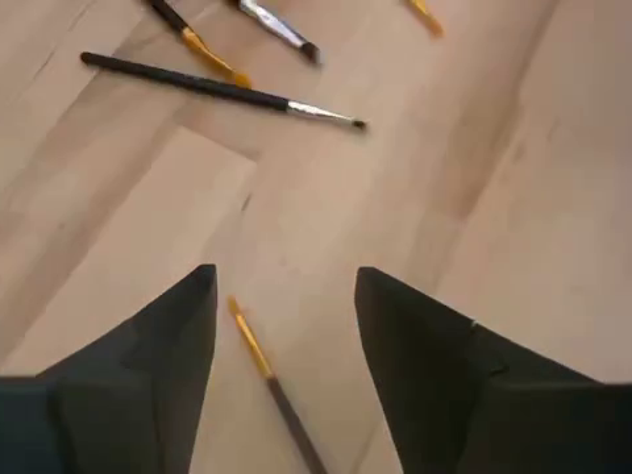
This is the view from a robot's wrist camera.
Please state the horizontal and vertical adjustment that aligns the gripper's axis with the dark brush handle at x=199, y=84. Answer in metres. left 0.036 metres, up 0.053 metres
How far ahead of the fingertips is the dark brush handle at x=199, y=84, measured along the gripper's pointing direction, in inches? 4.7 inches
